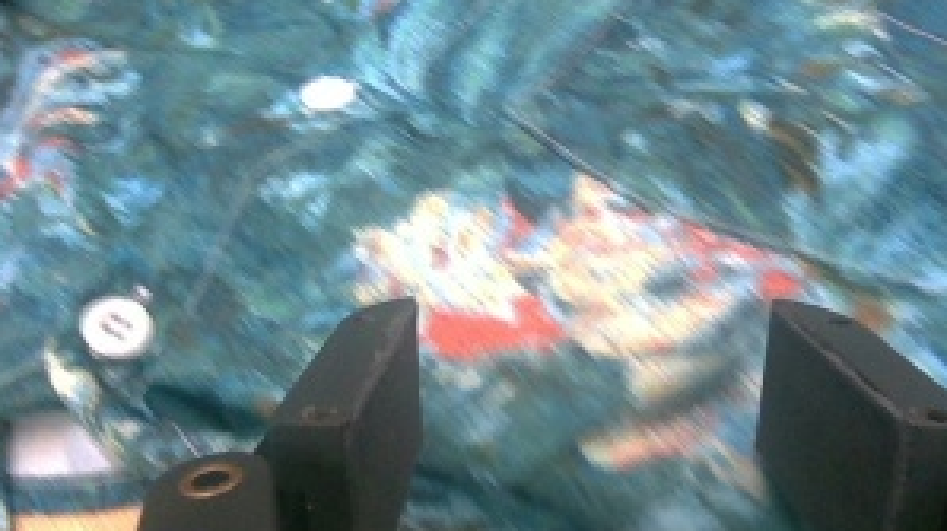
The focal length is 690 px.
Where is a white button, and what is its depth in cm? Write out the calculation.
Position in the image: (115, 325)
Edges: (77, 327), (154, 327)
Size in pixels = 154 - 77 = 77 px
Real size ≈ 1.7 cm
Depth = focal length * real size / size in pixels = 690 * 1.7 / 77 = 15.2 cm
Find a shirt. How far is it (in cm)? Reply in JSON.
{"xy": [748, 122], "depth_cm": 16.0}
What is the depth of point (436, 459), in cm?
13.4
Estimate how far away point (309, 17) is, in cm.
19.9
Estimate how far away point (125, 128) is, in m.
0.188
